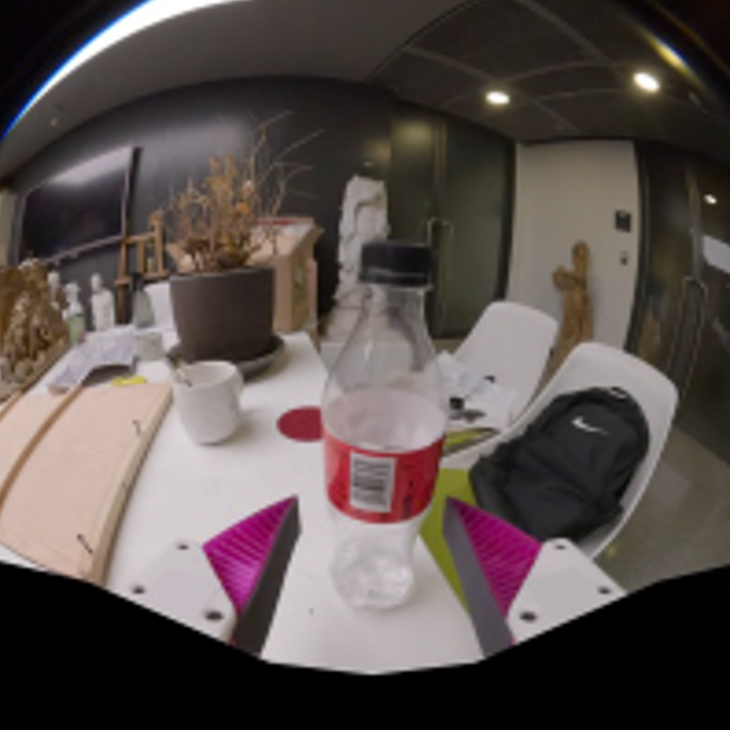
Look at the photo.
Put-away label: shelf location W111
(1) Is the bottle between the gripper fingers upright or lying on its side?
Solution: The bottle is standing upright.
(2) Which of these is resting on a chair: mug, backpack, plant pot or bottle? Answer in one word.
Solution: Backpack
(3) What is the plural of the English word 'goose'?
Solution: Geese
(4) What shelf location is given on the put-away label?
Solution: W111
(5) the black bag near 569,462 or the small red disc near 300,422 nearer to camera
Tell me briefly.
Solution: The small red disc, I think.
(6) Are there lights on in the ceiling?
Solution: Yes, there are.
